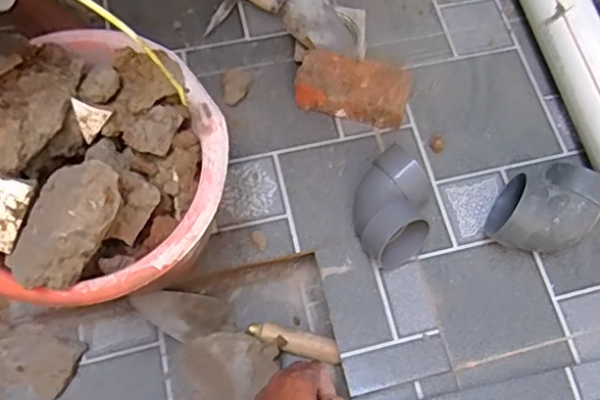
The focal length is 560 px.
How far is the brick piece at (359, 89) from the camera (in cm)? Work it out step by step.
Edges: (296, 73), (408, 101)
Real span ≈ 16.4 cm
Apparent span = √((408 - 296)² + (101 - 73)²) = 115 px
Distance from the camera = focal length × real span / apparent span = 560 × 16.4 / 115 = 79.9 cm
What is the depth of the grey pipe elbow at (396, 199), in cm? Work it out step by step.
Edges: (395, 143), (389, 270)
Real span ≈ 16.0 cm
Apparent span = √((395 - 389)² + (270 - 143)²) = 127 px
Distance from the camera = focal length × real span / apparent span = 560 × 16.0 / 127 = 70.6 cm
